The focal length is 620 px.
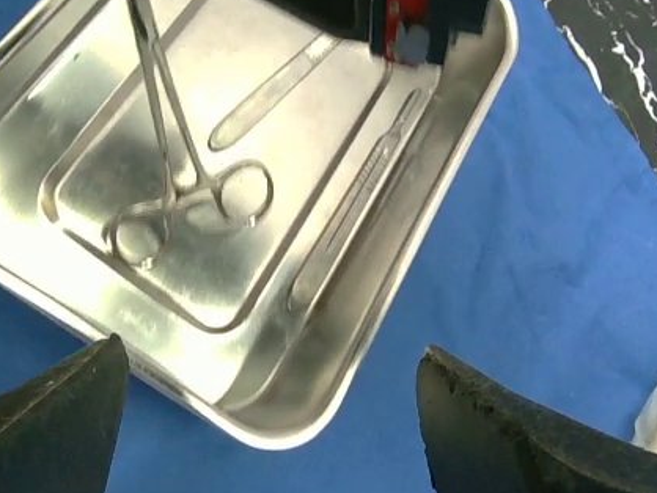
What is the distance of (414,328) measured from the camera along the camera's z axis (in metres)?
0.30

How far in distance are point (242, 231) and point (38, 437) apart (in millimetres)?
170

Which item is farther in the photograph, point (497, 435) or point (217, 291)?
point (217, 291)

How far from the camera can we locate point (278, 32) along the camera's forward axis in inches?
11.21

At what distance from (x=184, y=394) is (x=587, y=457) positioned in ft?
0.45

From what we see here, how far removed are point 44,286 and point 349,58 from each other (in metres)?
0.18

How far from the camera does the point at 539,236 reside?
34.9 cm

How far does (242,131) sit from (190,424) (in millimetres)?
125

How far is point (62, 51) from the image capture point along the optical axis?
23.0cm

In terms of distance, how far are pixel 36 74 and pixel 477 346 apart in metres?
0.23

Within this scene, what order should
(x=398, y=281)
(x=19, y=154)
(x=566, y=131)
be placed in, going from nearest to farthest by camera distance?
(x=19, y=154)
(x=398, y=281)
(x=566, y=131)

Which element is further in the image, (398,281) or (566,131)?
(566,131)

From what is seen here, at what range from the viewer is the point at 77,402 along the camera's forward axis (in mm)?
112

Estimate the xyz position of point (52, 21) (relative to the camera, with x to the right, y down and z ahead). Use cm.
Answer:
(-8.9, -7.3, 19.5)

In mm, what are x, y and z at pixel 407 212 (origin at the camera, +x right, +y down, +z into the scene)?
(35, -15, 284)

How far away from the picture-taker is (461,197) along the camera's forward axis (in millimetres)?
325

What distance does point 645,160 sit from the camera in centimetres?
40.6

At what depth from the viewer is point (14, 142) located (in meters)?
0.21

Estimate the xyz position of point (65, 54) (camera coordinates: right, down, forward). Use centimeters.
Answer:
(-10.0, -7.3, 23.0)

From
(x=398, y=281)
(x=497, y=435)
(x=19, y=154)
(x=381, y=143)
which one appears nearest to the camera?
(x=497, y=435)

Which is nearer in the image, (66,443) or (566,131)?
(66,443)

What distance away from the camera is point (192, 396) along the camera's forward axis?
192mm

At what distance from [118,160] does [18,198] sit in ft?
0.13
